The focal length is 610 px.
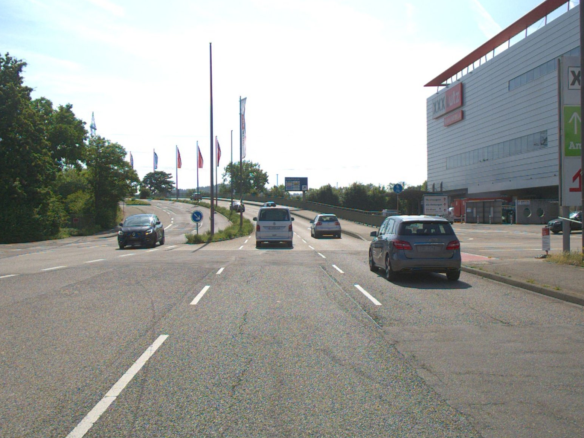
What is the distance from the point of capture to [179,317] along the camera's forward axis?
895 cm

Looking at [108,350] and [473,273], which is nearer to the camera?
[108,350]

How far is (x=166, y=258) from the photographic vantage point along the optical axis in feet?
68.1

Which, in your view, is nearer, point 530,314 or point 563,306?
point 530,314

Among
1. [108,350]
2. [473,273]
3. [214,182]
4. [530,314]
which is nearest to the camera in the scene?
[108,350]

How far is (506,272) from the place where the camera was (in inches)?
582

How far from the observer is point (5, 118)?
49146mm

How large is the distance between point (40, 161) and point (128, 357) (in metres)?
46.3

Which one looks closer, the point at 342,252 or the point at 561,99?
the point at 561,99

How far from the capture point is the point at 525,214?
73569 mm

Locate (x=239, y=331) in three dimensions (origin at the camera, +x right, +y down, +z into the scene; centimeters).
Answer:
(-69, 142, 807)

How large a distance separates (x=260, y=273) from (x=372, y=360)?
9580 millimetres

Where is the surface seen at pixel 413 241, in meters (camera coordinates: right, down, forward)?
(2.79, 0.49, 13.88)

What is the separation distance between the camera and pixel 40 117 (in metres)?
51.4

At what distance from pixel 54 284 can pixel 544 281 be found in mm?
10711

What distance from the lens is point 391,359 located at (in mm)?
6471

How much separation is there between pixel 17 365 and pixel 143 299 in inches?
189

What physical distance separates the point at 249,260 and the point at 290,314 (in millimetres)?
10810

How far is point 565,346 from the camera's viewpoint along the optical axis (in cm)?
692

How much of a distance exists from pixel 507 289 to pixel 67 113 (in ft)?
188

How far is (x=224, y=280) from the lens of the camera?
1422 cm

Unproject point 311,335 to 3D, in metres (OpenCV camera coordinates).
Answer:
(0.25, 1.41, 7.74)

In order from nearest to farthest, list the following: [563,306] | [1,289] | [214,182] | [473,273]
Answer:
[563,306] < [1,289] < [473,273] < [214,182]
